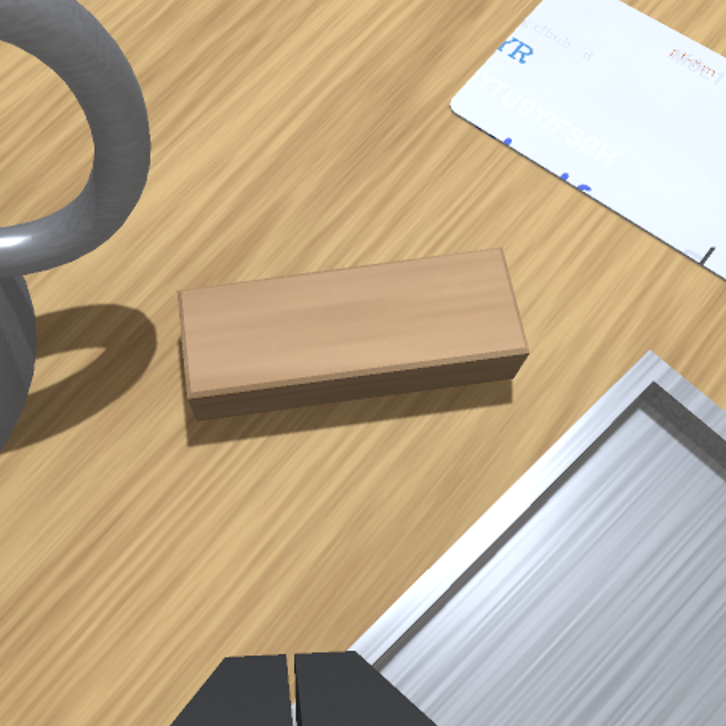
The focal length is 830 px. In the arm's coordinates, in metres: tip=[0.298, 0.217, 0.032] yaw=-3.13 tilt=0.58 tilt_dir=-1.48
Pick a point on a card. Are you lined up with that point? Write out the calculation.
Card: pixel (643, 131)
Going straight down, the gripper lands at: (297, 699)
Gap right in the picture ≈ 0.089 m
Gap up in the picture ≈ 0.122 m
Picture right, in the arm's axes = (cos(yaw), sin(yaw)) = (cos(-3.13), sin(-3.13)) = (-1.000, -0.012)
Picture up, in the arm's axes = (-sin(yaw), cos(yaw)) = (0.012, -1.000)
Move = gap right * picture right + gap up * picture up = 0.089 * (-1.000, -0.012) + 0.122 * (0.012, -1.000) = (-0.088, -0.123) m
Target = tip + move = (0.298, 0.217) + (-0.088, -0.123) = (0.210, 0.094) m
Length of the move = sqrt((-0.088)^2 + (-0.123)^2) = 0.151 m
Lined up (within 0.02 m)? 0.151 >= 0.02, so no
